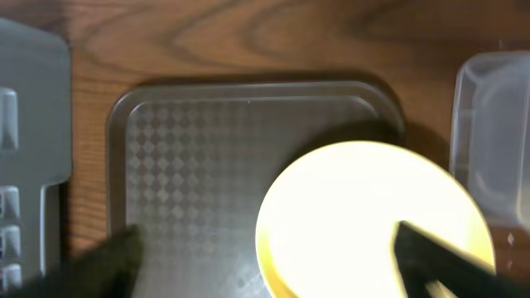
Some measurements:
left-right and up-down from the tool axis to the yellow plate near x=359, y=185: right 89 mm, down 64 mm
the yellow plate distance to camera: 248 mm
